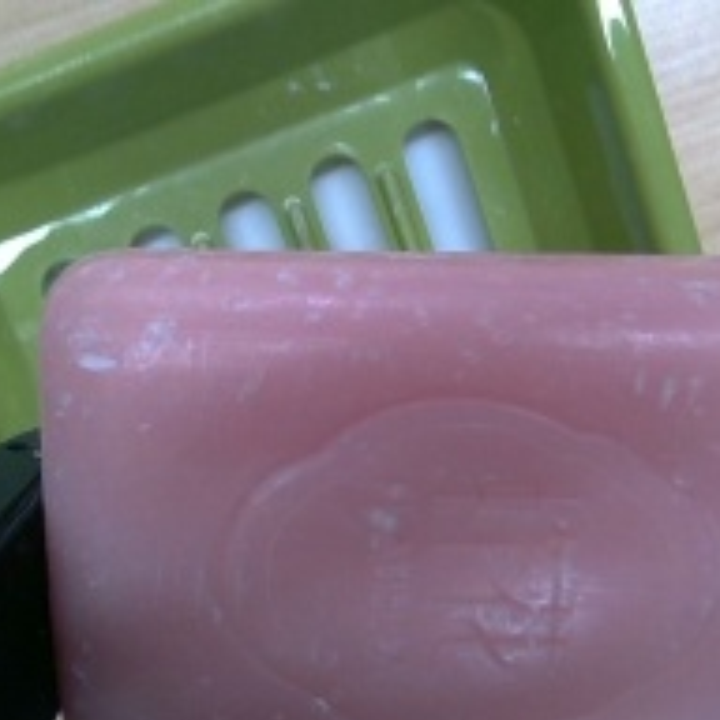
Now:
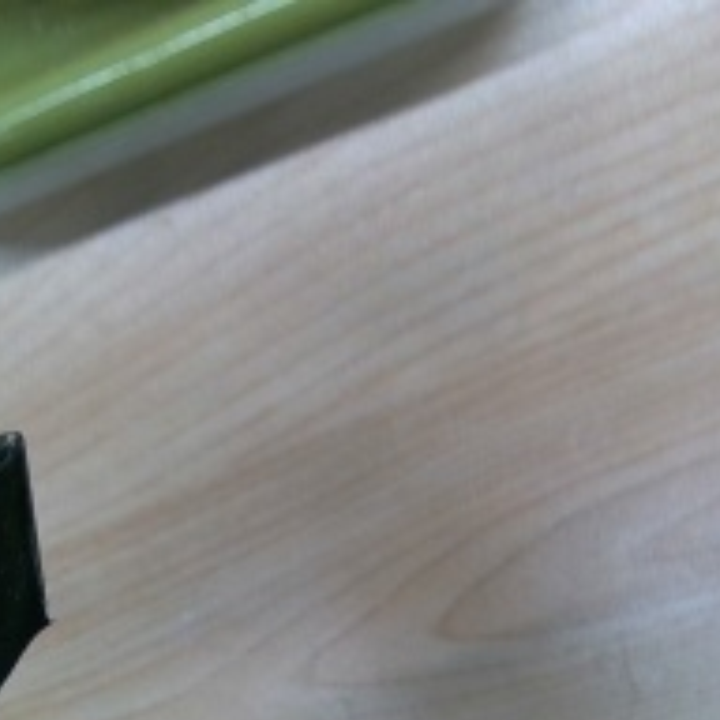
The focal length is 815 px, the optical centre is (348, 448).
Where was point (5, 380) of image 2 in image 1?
hidden
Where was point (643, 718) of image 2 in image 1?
out of view
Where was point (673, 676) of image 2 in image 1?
out of view
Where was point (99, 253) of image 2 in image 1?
hidden
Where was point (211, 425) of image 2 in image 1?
out of view
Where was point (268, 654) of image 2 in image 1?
out of view
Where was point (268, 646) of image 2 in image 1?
out of view
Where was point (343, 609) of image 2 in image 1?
out of view
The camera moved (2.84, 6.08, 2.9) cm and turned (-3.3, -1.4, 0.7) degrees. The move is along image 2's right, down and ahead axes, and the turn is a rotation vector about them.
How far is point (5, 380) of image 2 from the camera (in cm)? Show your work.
Match in image 1: hidden, so can't triangulate
Depth ≈ 15.0 cm
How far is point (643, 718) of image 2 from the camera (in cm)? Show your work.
Match in image 1: out of view, so can't triangulate
Depth ≈ 16.0 cm
